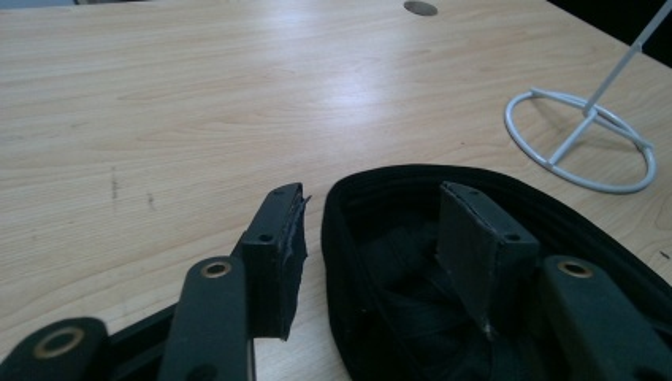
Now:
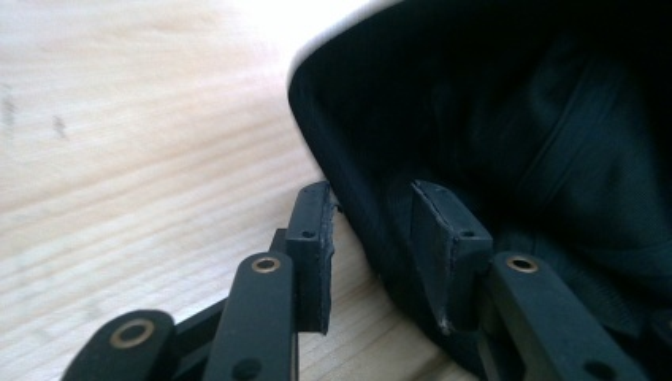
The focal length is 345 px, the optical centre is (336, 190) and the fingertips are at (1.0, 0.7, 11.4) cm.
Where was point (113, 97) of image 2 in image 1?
[190, 178]
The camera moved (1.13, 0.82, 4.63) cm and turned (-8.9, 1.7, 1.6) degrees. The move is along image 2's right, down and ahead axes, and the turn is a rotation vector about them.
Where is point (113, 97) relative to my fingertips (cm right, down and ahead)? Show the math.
In image 1: (190, 178)
Lens distortion: small
Corrected for the turn = (190, 178) rotated by (8.9, -1.7, -1.6) degrees = (174, 127)
Disparity in x = 174 − 113 = 61 px
Pixels from centre = 174 − 336 = -162 px
Depth = (focal length × move right − pixels from centre × move ahead) / disparity = (345 × 1.13 − (-162) × 4.63) / 61 = (389.85 − (-750.06)) / 61 = 1139.91 / 61 = 18.7 cm
Right of the camera = (x − centre x) × depth / focal length = (113 − 336) × 18.7 / 345 = -12.1 cm
Down from the camera = (y − centre y) × depth / focal length = (97 − 190) × 18.7 / 345 = -5.0 cm
From the fingertips = (right, down, depth) − fingertips = (-12.1, -5.0, 18.7) − (1.0, 0.7, 11.4) = (-13.1, -5.7, 7.3) cm
If I closed now, would that point be between the fingertips? no
